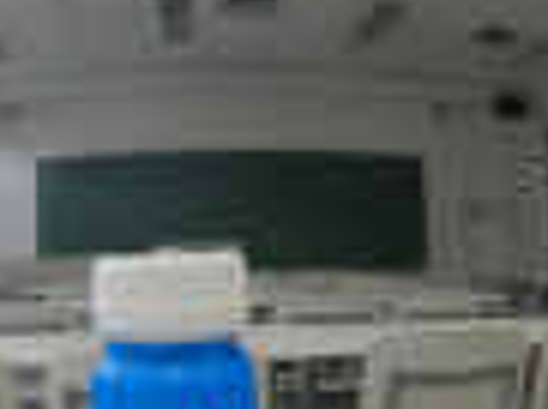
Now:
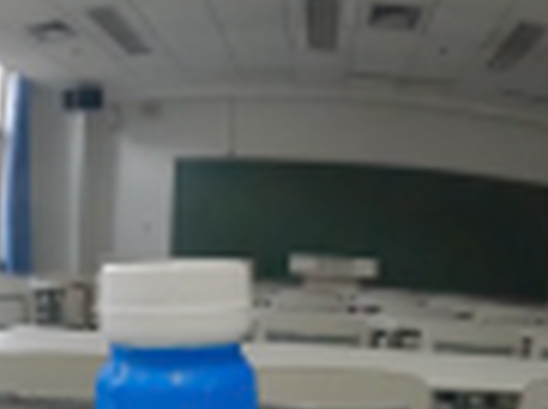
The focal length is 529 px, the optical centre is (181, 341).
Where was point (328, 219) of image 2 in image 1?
[191, 208]
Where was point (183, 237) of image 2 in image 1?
[47, 238]
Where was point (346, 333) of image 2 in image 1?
hidden
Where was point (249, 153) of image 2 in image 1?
[110, 149]
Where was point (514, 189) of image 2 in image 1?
[379, 163]
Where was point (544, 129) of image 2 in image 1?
[410, 102]
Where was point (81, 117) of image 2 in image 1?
out of view
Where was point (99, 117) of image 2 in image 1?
out of view
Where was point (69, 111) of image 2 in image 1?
out of view
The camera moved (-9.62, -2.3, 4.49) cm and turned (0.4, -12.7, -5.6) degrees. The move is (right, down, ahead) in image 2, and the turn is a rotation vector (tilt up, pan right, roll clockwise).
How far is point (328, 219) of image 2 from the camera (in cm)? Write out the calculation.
Match in image 1: (191, 208)
Lens distortion: too large to triangulate
Estimated depth ~ 581.4 cm
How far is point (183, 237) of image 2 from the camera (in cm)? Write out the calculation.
Match in image 1: (47, 238)
Lens distortion: small
With the camera's turn undone = (47, 238) rotated by (-0.4, 12.7, 5.6) degrees = (177, 238)
Parallax in x = 177 - 183 = -6 px, too small to triangulate
Estimated depth ~ 632.7 cm
